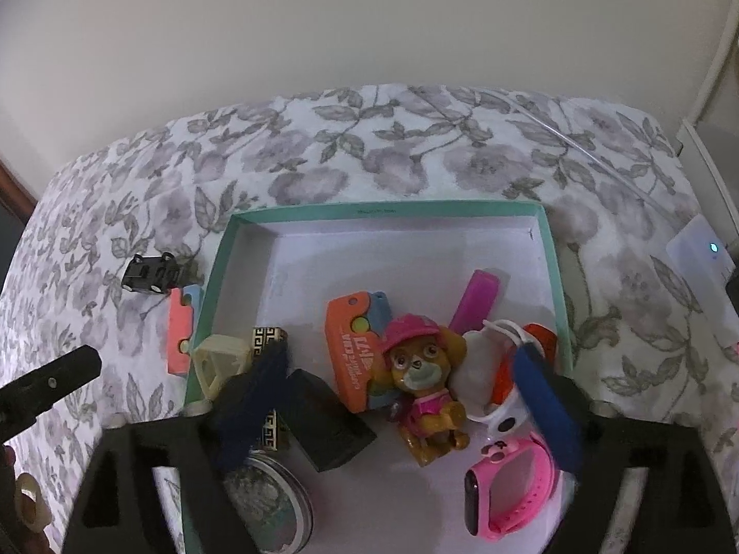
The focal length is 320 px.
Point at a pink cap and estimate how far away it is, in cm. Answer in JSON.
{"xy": [411, 325], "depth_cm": 14.6}
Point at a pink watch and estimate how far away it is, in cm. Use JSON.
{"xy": [476, 496], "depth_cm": 12.0}
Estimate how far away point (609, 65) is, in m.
0.263
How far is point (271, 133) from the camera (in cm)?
31.0
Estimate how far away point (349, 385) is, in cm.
16.1
